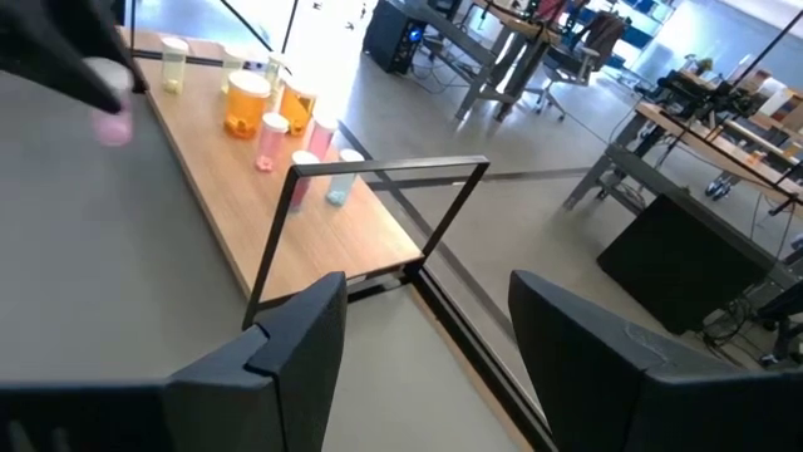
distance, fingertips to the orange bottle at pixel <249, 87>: 16 in.
